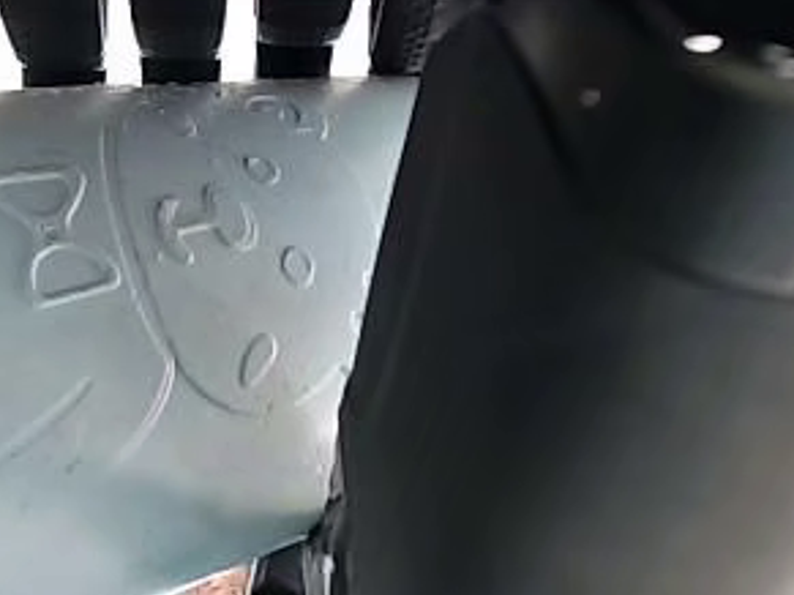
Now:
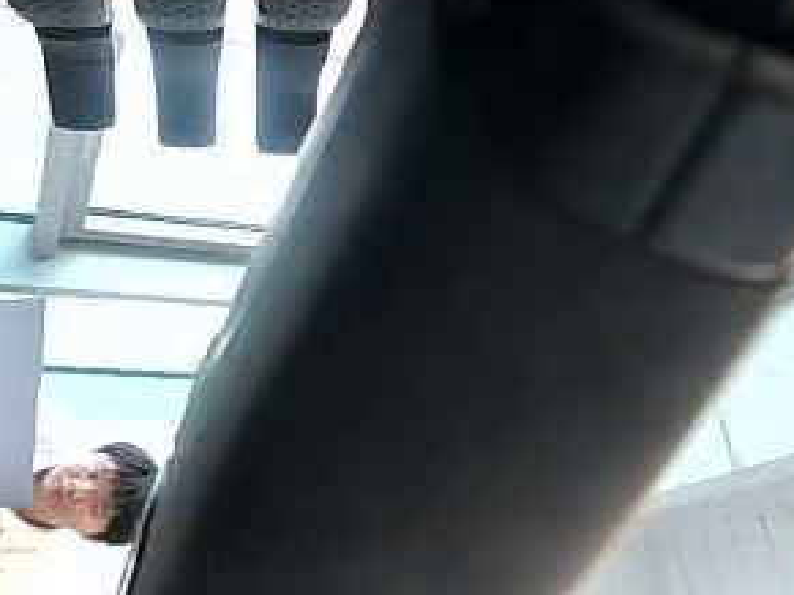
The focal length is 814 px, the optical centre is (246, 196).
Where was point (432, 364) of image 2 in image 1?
on the gripper
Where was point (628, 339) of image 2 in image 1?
on the gripper
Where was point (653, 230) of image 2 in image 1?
on the gripper
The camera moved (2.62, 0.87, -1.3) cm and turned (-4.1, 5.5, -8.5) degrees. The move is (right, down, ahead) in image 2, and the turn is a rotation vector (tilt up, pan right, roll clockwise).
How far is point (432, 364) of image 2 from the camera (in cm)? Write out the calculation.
In image 1: it moves with the camera, so can't triangulate
Depth by eye ≈ 5.7 cm
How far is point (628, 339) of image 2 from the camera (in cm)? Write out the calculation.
In image 1: it moves with the camera, so can't triangulate
Depth by eye ≈ 5.4 cm
